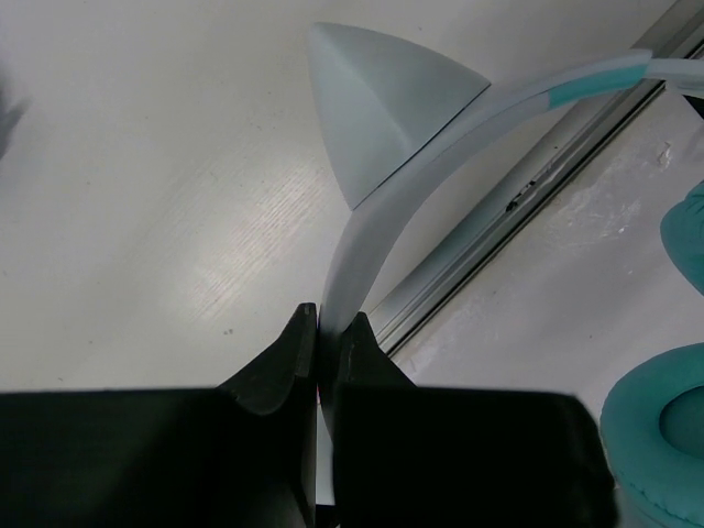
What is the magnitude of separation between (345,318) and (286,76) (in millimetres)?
295

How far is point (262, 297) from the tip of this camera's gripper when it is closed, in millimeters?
255

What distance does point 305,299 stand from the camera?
393mm

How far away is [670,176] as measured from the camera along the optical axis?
0.361 meters

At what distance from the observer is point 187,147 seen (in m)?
0.368

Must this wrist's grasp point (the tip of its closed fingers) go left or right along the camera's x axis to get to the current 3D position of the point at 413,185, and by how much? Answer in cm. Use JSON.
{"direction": "right", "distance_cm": 2.1}

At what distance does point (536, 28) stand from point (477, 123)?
1.040 feet

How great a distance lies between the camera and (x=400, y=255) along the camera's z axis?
385mm

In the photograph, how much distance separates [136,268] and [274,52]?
0.224 meters

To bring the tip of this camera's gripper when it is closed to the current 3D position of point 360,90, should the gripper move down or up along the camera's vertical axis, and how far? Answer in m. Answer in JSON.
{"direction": "up", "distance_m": 0.061}

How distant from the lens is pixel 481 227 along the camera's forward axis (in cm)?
38.0

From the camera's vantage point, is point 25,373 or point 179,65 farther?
point 25,373

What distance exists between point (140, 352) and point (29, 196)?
169 millimetres

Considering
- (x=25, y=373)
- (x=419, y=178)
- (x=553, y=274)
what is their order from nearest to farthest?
(x=419, y=178), (x=553, y=274), (x=25, y=373)

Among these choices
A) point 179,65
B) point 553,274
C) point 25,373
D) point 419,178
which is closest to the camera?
point 419,178

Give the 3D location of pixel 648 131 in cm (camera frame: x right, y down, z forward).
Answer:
(24.6, -11.3, 35.4)

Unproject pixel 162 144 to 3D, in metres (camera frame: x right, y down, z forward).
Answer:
(-0.163, -0.106, 0.368)

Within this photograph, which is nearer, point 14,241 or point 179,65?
point 179,65

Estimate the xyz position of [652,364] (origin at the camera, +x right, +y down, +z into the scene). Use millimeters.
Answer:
(124, 40, 176)

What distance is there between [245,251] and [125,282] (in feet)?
0.378

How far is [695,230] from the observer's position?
0.437 feet

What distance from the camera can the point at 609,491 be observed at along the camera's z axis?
31 millimetres

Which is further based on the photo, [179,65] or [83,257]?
[83,257]

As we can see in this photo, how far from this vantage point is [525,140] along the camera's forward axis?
36.5cm

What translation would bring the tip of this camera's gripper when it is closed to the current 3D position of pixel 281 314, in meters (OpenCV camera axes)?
(-0.059, 0.026, 0.247)

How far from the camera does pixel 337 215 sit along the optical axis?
1.239ft

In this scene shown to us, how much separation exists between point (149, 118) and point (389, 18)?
0.712ft
